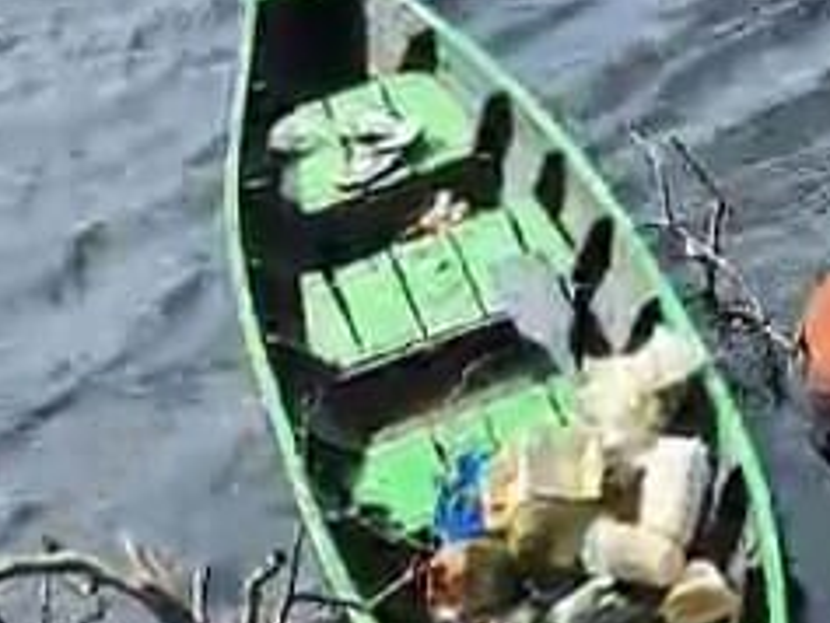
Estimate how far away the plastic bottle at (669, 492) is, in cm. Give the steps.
Edges: (689, 436), (681, 550)
True size ≈ 38.2 cm
Apparent size = sqrt((689 - 681)^2 + (550 - 436)^2) = 114 px
Focal length ≈ 3010 px
Distance from the camera = focal length * true size / apparent size = 3010 * 38.2 / 114 = 1008.6 cm
